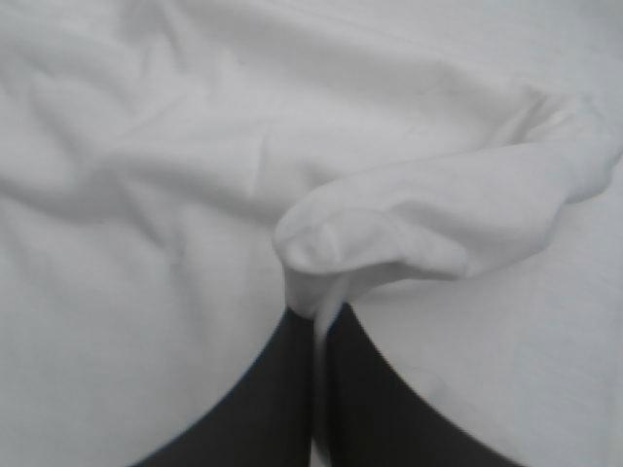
depth at pixel (254, 345) (metres): 0.215
range to pixel (137, 96) (metres): 0.244
camera range to pixel (499, 312) (metres): 0.198
measured depth of pixel (35, 360) (metres): 0.234
pixel (428, 309) depth from viewpoint (metres): 0.204
